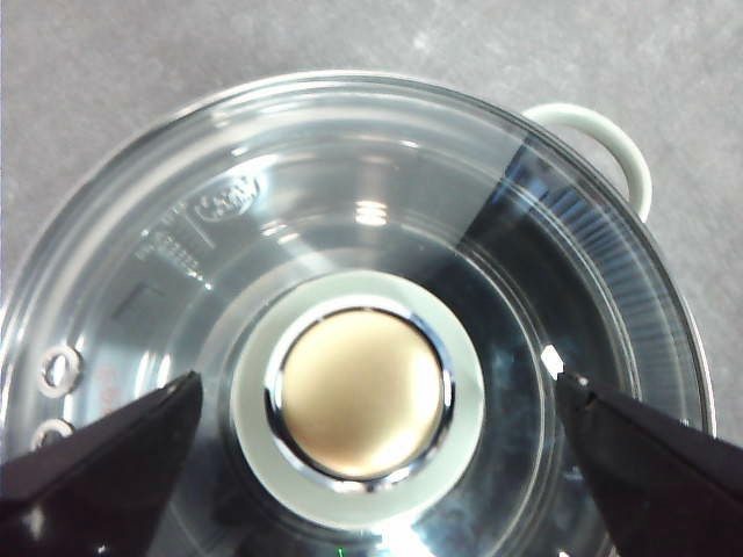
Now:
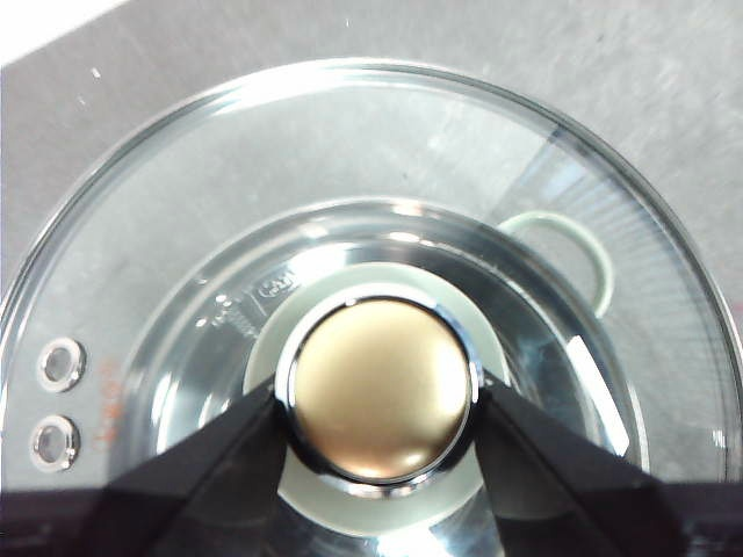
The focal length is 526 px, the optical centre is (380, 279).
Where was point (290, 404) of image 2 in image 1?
moved
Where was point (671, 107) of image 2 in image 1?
[697, 2]
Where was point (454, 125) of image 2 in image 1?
[442, 23]
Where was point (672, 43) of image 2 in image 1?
out of view
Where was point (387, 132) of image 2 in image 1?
[360, 32]
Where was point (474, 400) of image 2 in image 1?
moved
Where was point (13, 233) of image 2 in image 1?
out of view
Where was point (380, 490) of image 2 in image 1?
moved
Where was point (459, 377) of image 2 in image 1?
moved
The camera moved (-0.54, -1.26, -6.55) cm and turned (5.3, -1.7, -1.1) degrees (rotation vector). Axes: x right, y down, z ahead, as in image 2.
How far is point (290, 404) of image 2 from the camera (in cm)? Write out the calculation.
Same point in image 1: it moved, so can't triangulate
Estimated depth ≈ 10.8 cm
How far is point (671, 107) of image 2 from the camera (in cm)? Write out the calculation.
Same point in image 1: (697, 2)
Lens distortion: small
With the camera's turn undone = (697, 2) rotated by (-5.3, 1.7, 1.1) degrees = (709, 63)
Parallax in y = 63 − 107 = -44 px
Pixels from centre = 63 − 279 = -216 px
Depth = (focal length × move down − pixels from centre × move ahead) / parallax = (526 × (-1.26) − (-216) × (-6.55)) / (-44) = (-662.76 − 1414.8) / (-44) = -2077.56 / (-44) = 47.2 cm
